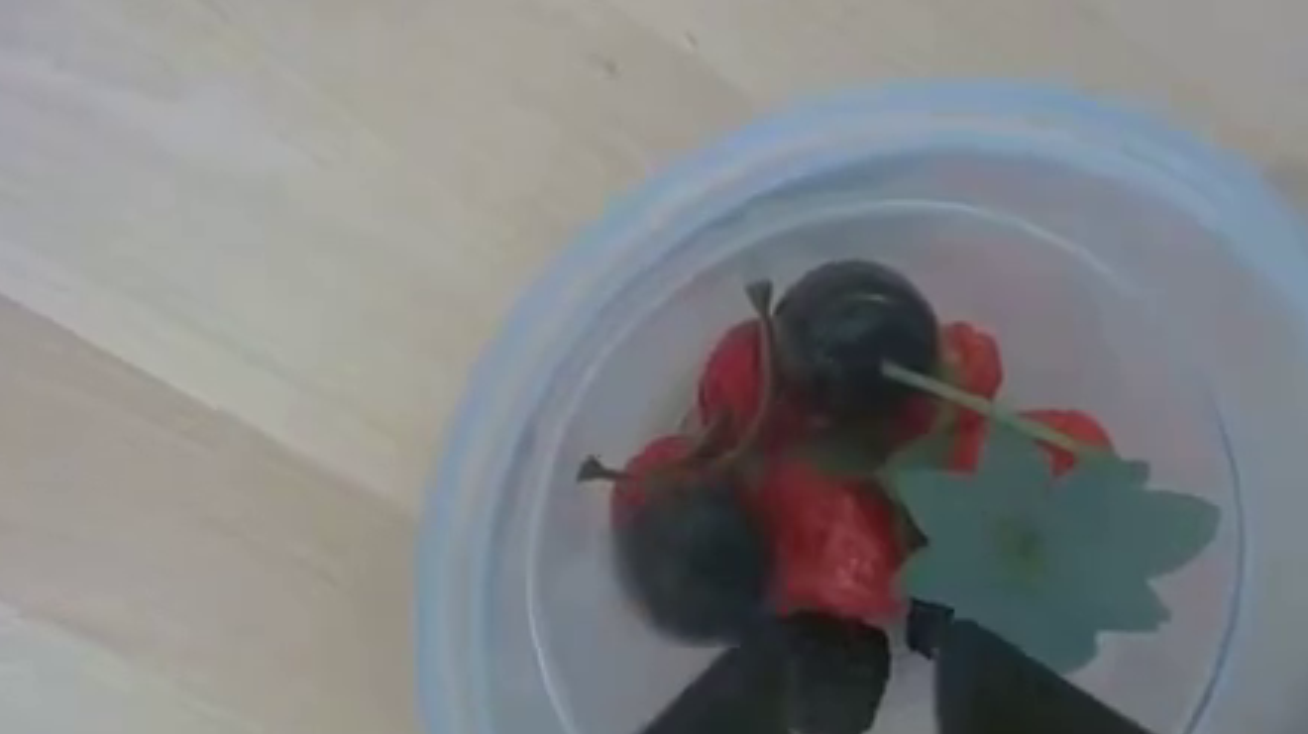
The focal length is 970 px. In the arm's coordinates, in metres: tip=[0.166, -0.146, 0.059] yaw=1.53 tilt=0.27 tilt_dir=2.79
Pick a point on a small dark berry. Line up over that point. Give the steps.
Small dark berry: pixel (818, 684)
Going straight down, the gripper lands at: (849, 633)
Error right in the picture: about -0.004 m
Error up in the picture: about -0.008 m
Picture right, in the arm's axes = (cos(yaw), sin(yaw)) = (cos(1.53), sin(1.53)) = (0.041, 0.999)
Picture up, in the arm's axes = (-sin(yaw), cos(yaw)) = (-0.999, 0.041)
Move = error right * picture right + error up * picture up = -0.004 * (0.041, 0.999) + (-0.008) * (-0.999, 0.041) = (0.008, -0.004) m
New position = tip + move = (0.166, -0.146) + (0.008, -0.004) = (0.174, -0.150) m
Length of the move = sqrt(0.008^2 + (-0.004)^2) = 0.009 m
Lined up before the move (within 0.02 m)? 0.009 < 0.02, so yes
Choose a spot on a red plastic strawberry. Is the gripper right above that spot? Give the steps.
Red plastic strawberry: pixel (824, 512)
Going straight down, the gripper lands at: (849, 633)
Error right in the picture: about -0.004 m
Error up in the picture: about 0.017 m
Picture right, in the arm's axes = (cos(yaw), sin(yaw)) = (cos(1.53), sin(1.53)) = (0.041, 0.999)
Picture up, in the arm's axes = (-sin(yaw), cos(yaw)) = (-0.999, 0.041)
Move = error right * picture right + error up * picture up = -0.004 * (0.041, 0.999) + 0.017 * (-0.999, 0.041) = (-0.017, -0.003) m
New position = tip + move = (0.166, -0.146) + (-0.017, -0.003) = (0.149, -0.149) m
Length of the move = sqrt((-0.017)^2 + (-0.003)^2) = 0.017 m
Lined up (within 0.02 m)? 0.017 < 0.02, so yes
